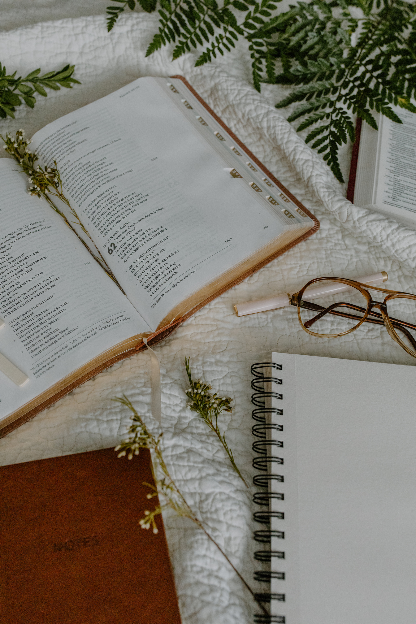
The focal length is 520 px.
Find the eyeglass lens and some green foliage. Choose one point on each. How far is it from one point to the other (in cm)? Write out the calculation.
Eyeglass lens: pixel (331, 309), depth ≈ 44.4 cm
Green foliage: pixel (210, 410), depth ≈ 39.8 cm
Difference across the image ≈ 13.0 cm
Depth difference = 44.4 − 39.8 = 4.6 cm
Total distance = √(difference across the image² + depth difference²) = √(13.0² + 4.6²) = 13.8 cm
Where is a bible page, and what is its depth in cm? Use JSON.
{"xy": [156, 195], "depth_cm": 45.9}
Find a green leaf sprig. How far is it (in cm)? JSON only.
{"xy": [163, 483], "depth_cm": 35.1}
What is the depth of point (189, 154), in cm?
48.2
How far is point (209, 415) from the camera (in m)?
0.41
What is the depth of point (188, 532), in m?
0.36
